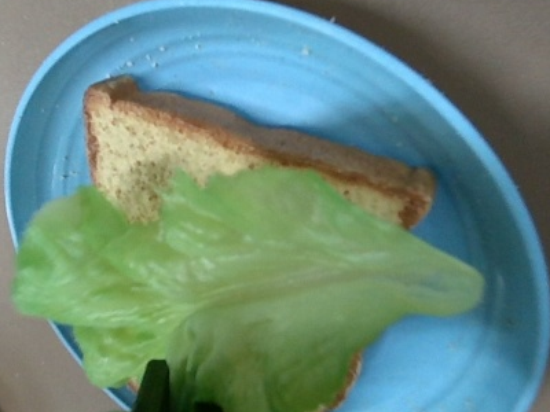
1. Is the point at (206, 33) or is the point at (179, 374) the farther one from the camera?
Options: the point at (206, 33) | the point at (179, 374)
the point at (206, 33)
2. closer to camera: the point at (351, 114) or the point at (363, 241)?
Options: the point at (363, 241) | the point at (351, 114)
the point at (363, 241)
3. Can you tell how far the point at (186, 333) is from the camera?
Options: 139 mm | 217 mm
139 mm
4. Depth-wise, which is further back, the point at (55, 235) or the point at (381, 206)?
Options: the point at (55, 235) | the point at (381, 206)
the point at (55, 235)
